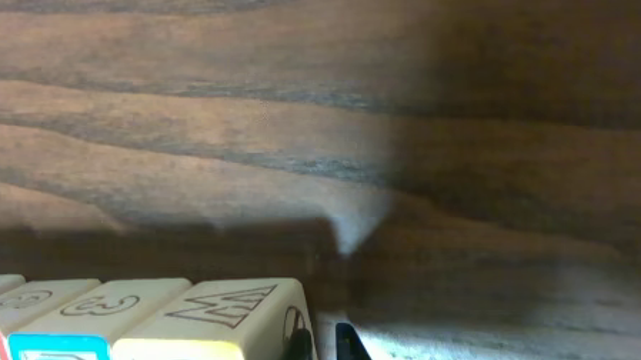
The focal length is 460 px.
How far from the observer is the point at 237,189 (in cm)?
10.7

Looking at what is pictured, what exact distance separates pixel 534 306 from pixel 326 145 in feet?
0.17

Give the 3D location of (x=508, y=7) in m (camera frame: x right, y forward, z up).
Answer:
(0.033, 0.083, 0.030)

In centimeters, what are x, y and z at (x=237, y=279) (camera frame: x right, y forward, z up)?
(-2.0, 11.2, -2.4)

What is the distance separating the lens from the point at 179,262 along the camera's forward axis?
0.12 meters

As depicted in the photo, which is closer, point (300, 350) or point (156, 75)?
point (300, 350)

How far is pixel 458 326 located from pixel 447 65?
5.3 centimetres

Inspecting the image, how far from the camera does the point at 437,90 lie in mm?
90

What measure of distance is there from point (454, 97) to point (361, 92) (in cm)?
1.8

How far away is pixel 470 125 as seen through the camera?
0.09 metres

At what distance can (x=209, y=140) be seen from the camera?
0.11 meters

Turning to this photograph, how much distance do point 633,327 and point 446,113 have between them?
5.3 centimetres

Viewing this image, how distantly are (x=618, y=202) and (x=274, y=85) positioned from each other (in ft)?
0.23

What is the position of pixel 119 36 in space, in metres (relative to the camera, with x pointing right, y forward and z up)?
(-0.048, 0.110, 0.034)

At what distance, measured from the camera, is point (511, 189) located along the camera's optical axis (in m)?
0.09

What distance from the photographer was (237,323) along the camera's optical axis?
86 mm

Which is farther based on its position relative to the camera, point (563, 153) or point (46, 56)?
point (46, 56)

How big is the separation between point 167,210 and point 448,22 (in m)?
0.08

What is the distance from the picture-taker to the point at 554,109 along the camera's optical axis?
0.275 feet

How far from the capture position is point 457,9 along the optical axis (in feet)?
0.28
